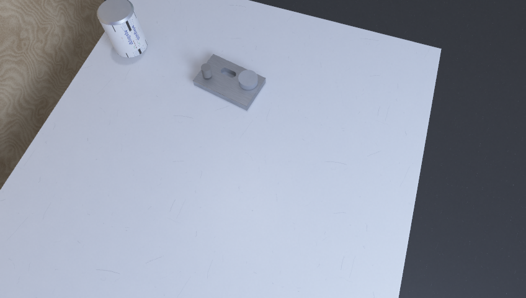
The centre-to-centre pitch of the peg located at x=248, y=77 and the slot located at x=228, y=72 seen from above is 4.9 centimetres.
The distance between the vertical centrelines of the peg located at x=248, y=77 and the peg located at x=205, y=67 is 9.0 centimetres.
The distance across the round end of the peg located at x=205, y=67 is 2.1 centimetres.
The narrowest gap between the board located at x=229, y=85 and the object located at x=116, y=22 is 14.6 centimetres.
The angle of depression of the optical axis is 65 deg.
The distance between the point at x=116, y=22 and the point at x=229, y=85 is 25.5 centimetres.
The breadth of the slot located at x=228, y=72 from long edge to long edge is 1.7 centimetres.
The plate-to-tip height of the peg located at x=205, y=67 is 2.5 centimetres.
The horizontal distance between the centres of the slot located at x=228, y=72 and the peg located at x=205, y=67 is 4.5 centimetres.
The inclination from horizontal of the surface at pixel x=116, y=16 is 0 deg.
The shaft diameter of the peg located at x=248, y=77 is 4.1 centimetres.
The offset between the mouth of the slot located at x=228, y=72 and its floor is 1.3 centimetres.
